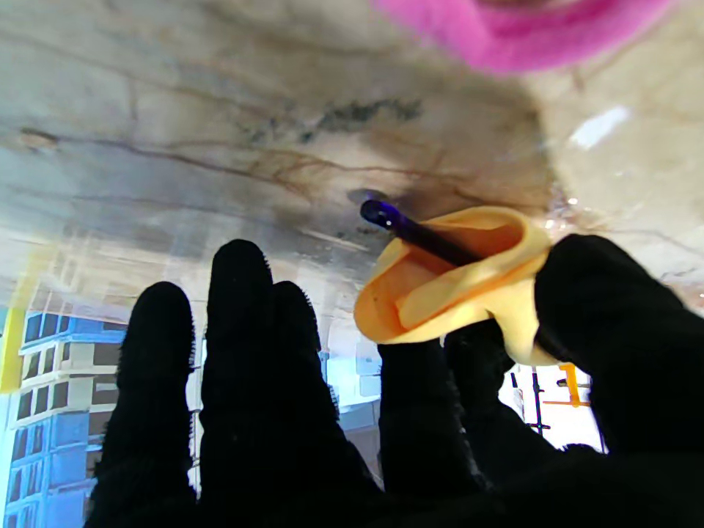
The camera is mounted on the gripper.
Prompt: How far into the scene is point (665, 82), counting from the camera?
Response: around 6.8cm

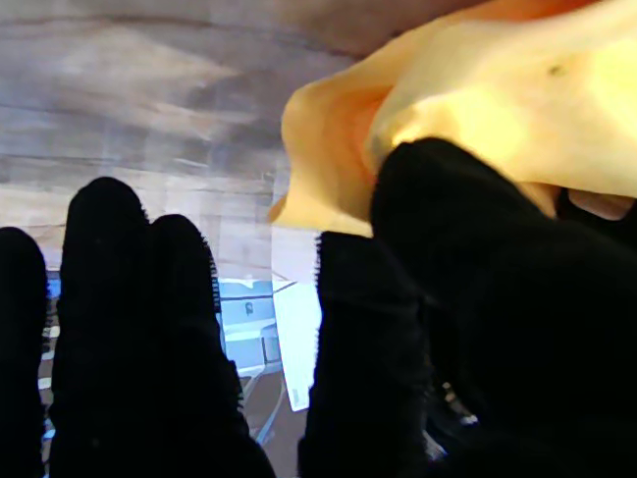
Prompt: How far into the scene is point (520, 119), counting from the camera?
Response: around 10.5cm

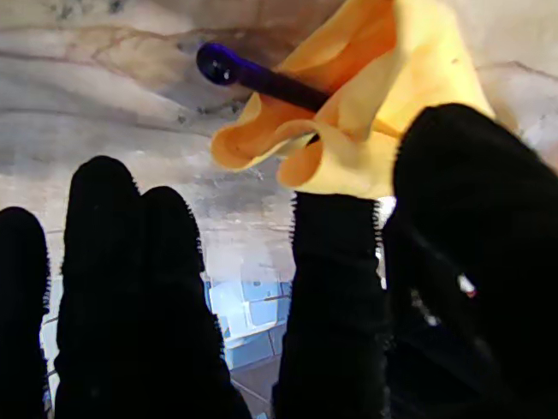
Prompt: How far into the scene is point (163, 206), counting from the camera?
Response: around 11.8cm

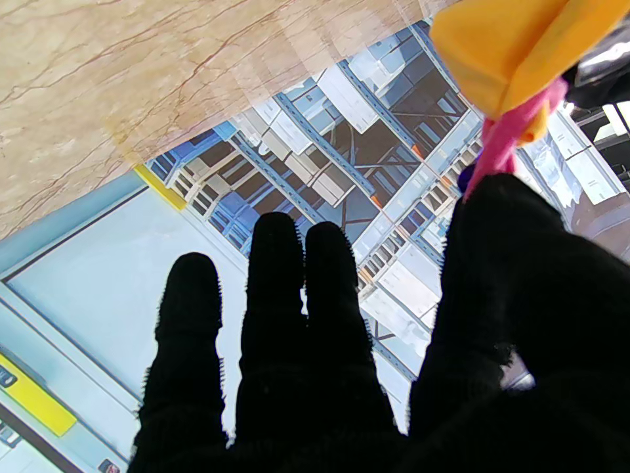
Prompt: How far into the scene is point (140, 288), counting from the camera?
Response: around 38.2cm

